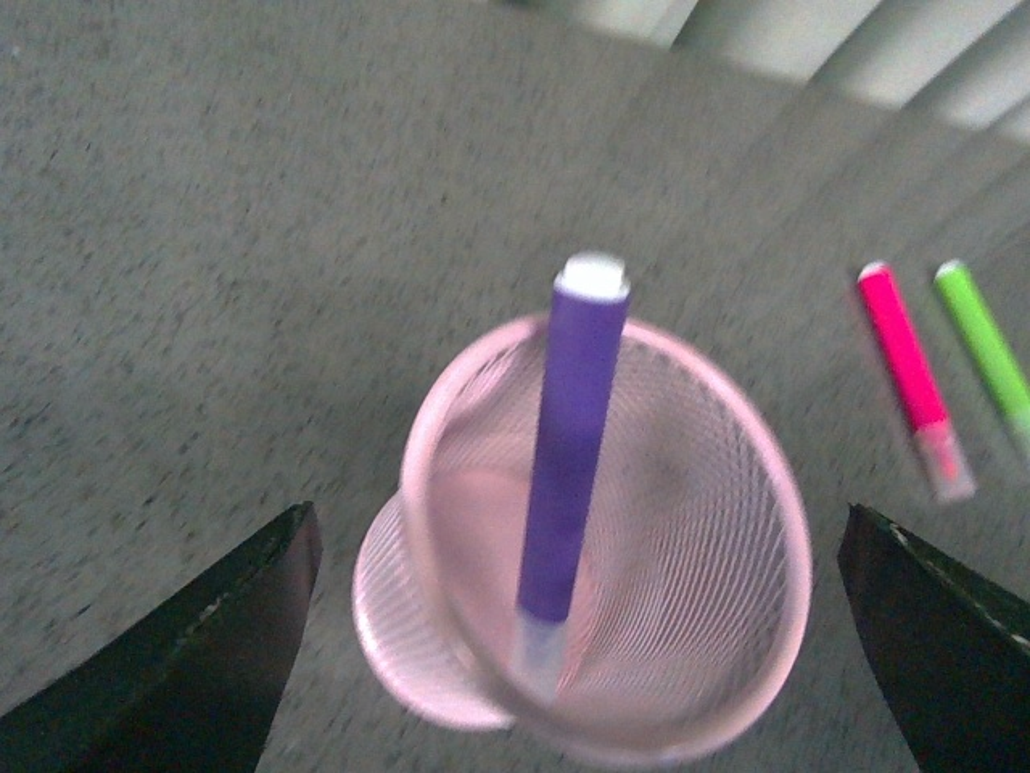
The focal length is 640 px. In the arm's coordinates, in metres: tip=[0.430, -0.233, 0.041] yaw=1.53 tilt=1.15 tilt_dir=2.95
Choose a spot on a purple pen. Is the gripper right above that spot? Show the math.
Purple pen: at (575, 451)
Where the gripper would land: (424, 660)
Gap right in the image ≈ 0.010 m
Gap up in the image ≈ 0.026 m
Image right, in the arm's axes = (cos(yaw), sin(yaw)) = (cos(1.53), sin(1.53)) = (0.041, 0.999)
Image up, in the arm's axes = (-sin(yaw), cos(yaw)) = (-0.999, 0.041)
Move = gap right × image right + gap up × image up = 0.010 × (0.041, 0.999) + 0.026 × (-0.999, 0.041) = (-0.026, 0.011) m
Goal = tip + move = (0.430, -0.233) + (-0.026, 0.011) = (0.404, -0.222) m
Length of the move = √((-0.026)² + 0.011²) = 0.028 m
Lined up (within 0.02 m)? 0.028 ≥ 0.02, so no
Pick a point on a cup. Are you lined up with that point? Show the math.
Cup: at (708, 482)
Where the gripper would land: (424, 660)
Gap right in the image ≈ 0.050 m
Gap up in the image ≈ 0.031 m
Image right, in the arm's axes = (cos(yaw), sin(yaw)) = (cos(1.53), sin(1.53)) = (0.041, 0.999)
Image up, in the arm's axes = (-sin(yaw), cos(yaw)) = (-0.999, 0.041)
Move = gap right × image right + gap up × image up = 0.050 × (0.041, 0.999) + 0.031 × (-0.999, 0.041) = (-0.029, 0.051) m
Goal = tip + move = (0.430, -0.233) + (-0.029, 0.051) = (0.401, -0.182) m
Length of the move = √((-0.029)² + 0.051²) = 0.059 m
Lined up (within 0.02 m)? 0.059 ≥ 0.02, so no
